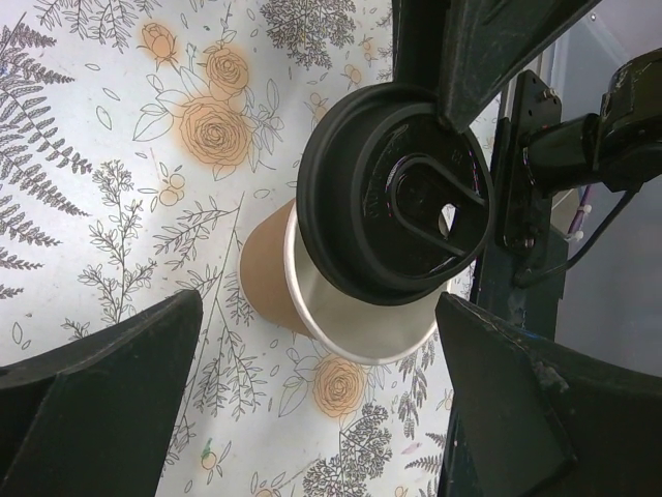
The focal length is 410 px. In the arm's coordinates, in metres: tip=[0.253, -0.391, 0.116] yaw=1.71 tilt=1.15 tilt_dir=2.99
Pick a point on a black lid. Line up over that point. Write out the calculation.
Black lid: pixel (383, 168)
Going straight down, the gripper lands at: (262, 307)
Gap right in the image ≈ 0.009 m
Gap up in the image ≈ 0.045 m
Image right, in the arm's axes = (cos(yaw), sin(yaw)) = (cos(1.71), sin(1.71)) = (-0.139, 0.990)
Image up, in the arm's axes = (-sin(yaw), cos(yaw)) = (-0.990, -0.139)
Move = gap right × image right + gap up × image up = 0.009 × (-0.139, 0.990) + 0.045 × (-0.990, -0.139) = (-0.046, 0.003) m
New position = tip + move = (0.253, -0.391) + (-0.046, 0.003) = (0.207, -0.388) m
Length of the move = √((-0.046)² + 0.003²) = 0.046 m
Lined up to begin with (within 0.02 m)? 0.046 ≥ 0.02, so no
